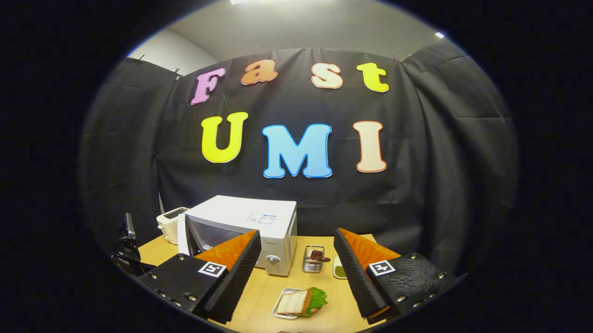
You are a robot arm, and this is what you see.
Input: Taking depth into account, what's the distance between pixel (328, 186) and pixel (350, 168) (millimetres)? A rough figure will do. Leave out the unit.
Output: 152
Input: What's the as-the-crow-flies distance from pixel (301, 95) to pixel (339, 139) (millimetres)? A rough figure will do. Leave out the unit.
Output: 335
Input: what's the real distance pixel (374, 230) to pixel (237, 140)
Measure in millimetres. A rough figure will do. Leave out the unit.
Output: 931
